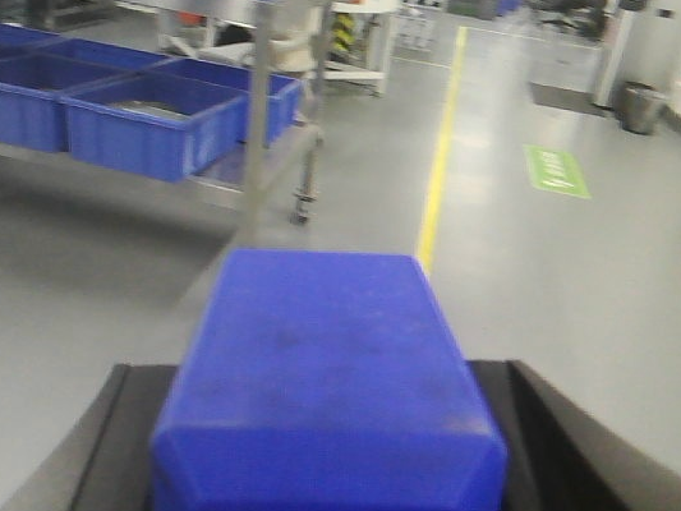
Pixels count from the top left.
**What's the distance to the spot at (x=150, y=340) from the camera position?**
1.62 m

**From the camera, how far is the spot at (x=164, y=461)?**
0.07 m

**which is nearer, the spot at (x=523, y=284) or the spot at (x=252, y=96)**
The spot at (x=252, y=96)

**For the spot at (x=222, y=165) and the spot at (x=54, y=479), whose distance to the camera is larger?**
The spot at (x=222, y=165)

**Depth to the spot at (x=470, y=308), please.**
2.00 m

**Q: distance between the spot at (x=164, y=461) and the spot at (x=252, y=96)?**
1.50 m

